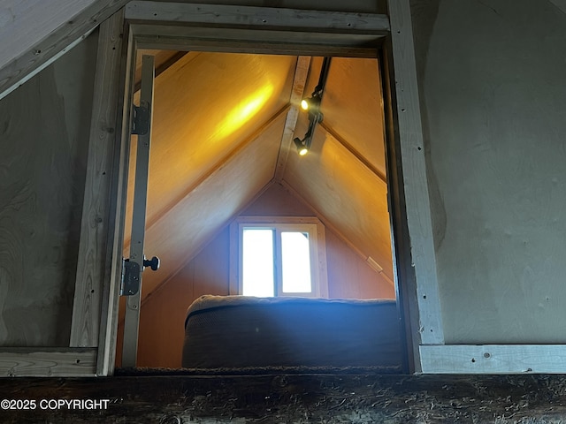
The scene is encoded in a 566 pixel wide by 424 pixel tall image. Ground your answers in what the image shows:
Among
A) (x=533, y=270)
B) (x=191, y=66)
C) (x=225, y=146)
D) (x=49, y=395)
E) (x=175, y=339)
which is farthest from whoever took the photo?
(x=175, y=339)

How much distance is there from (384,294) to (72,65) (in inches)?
151

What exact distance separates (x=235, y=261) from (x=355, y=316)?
3.05 meters

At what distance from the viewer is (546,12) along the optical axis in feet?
6.10

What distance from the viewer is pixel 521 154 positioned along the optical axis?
164cm

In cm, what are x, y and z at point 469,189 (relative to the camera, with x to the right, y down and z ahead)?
(55, -7, 158)

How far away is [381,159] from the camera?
3.06 m

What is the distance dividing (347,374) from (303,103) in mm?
2464

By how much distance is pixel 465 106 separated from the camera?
1.67m

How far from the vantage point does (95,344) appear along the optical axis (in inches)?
52.1

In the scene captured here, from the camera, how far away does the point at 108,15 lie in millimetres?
1648

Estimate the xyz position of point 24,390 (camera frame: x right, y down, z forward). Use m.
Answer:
(-0.61, 0.42, 1.27)

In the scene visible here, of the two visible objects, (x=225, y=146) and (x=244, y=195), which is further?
(x=244, y=195)

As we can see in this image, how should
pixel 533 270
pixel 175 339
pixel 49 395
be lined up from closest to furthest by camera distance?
pixel 49 395, pixel 533 270, pixel 175 339

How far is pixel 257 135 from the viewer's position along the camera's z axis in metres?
3.87

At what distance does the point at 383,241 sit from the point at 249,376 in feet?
9.56

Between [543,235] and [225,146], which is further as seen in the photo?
[225,146]

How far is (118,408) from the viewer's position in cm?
127

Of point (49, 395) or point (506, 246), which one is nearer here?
point (49, 395)

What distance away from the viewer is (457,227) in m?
1.53

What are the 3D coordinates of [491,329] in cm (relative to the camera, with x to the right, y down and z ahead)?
(56, 31, 143)

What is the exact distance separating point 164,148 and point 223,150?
2.82 ft

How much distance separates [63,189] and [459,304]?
3.70 feet
